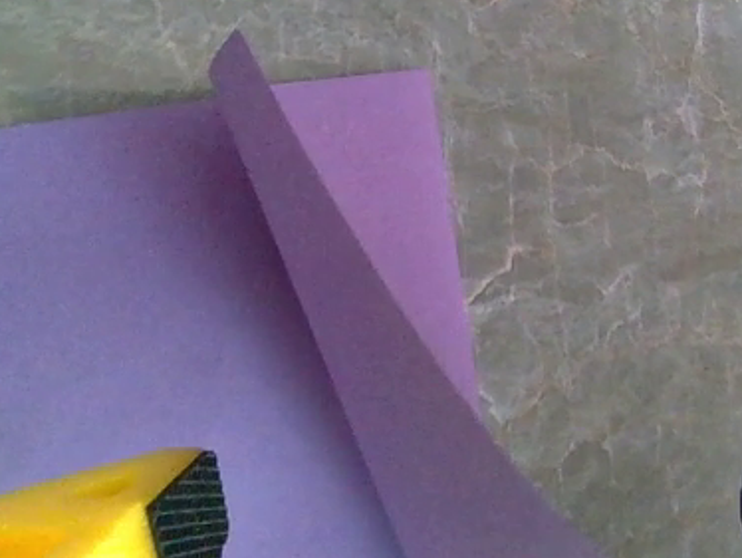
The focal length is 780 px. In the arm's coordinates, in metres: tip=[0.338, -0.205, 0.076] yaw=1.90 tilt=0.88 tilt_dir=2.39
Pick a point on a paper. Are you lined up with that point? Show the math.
Paper: pixel (127, 310)
Where the gripper would land if lowered straight down: (219, 375)
Offset right in the picture ≈ -0.015 m
Offset up in the picture ≈ 0.015 m
Picture right, in the arm's axes = (cos(yaw), sin(yaw)) = (cos(1.90), sin(1.90)) = (-0.323, 0.946)
Picture up, in the arm's axes = (-sin(yaw), cos(yaw)) = (-0.946, -0.323)
Move = offset right × picture right + offset up × picture up = -0.015 × (-0.323, 0.946) + 0.015 × (-0.946, -0.323) = (-0.009, -0.019) m
New position = tip + move = (0.338, -0.205) + (-0.009, -0.019) = (0.329, -0.224) m
Distance to move = √((-0.009)² + (-0.019)²) = 0.021 m
Lined up (within 0.02 m)? 0.021 ≥ 0.02, so no
